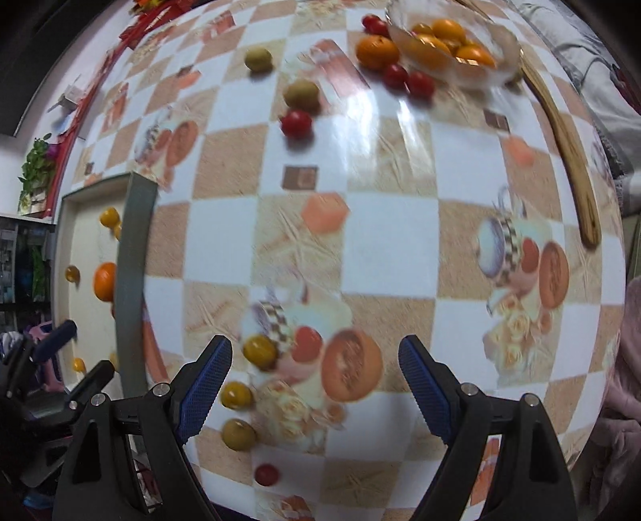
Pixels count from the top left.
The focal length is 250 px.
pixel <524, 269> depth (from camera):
131 mm.
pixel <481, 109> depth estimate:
138 mm.
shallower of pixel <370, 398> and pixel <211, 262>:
Pixel <370, 398>.
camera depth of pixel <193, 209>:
184 mm.
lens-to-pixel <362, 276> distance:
156 mm.
